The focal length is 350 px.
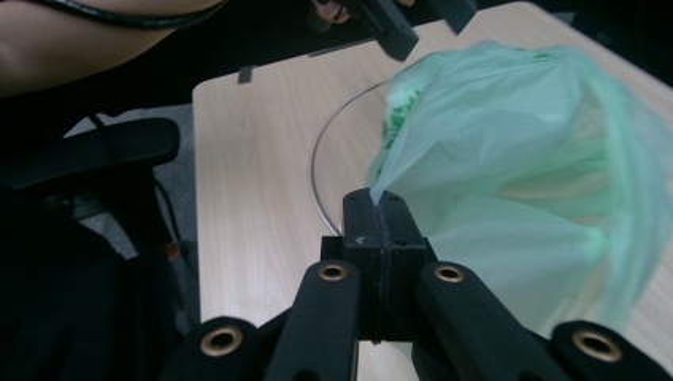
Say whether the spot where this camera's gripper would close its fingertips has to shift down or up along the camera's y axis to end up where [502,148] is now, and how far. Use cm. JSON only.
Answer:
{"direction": "up", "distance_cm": 2.6}

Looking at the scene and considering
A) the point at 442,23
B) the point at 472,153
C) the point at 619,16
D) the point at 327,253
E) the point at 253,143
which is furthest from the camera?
the point at 619,16

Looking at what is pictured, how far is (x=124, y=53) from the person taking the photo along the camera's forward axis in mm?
317

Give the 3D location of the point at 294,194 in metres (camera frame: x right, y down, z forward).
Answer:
(-0.047, 0.005, 0.390)

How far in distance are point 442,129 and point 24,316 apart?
36.8 centimetres

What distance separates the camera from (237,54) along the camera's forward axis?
107.5cm

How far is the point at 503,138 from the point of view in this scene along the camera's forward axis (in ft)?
0.536

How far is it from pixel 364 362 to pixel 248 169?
0.257 metres

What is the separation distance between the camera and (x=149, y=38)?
1.017 feet

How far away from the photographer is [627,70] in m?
0.460

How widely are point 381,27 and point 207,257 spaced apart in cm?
26.9

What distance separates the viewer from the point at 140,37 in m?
0.305

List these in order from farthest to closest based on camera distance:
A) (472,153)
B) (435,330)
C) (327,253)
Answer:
(472,153) > (327,253) > (435,330)

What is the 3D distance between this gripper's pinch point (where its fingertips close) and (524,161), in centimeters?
10.1

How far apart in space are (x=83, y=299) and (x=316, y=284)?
0.373 meters

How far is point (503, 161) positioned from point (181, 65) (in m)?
1.203

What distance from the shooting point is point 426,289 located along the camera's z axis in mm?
71

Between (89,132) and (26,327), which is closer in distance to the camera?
(26,327)

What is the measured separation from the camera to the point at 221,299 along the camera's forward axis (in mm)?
321

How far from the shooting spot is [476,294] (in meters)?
0.066

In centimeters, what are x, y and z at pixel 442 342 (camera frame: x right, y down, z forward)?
(1.9, 2.8, 6.3)

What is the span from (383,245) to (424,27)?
1.967 ft

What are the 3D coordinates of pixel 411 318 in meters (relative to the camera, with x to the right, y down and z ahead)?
(0.018, 0.030, 0.081)

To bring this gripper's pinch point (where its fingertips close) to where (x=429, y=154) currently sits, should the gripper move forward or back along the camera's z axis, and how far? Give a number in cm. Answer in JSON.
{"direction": "forward", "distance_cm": 4.8}

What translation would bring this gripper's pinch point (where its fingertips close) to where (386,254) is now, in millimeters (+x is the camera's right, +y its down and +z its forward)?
(3, 9, -32)

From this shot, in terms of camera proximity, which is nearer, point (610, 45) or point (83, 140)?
point (83, 140)

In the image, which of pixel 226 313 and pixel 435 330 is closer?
pixel 435 330
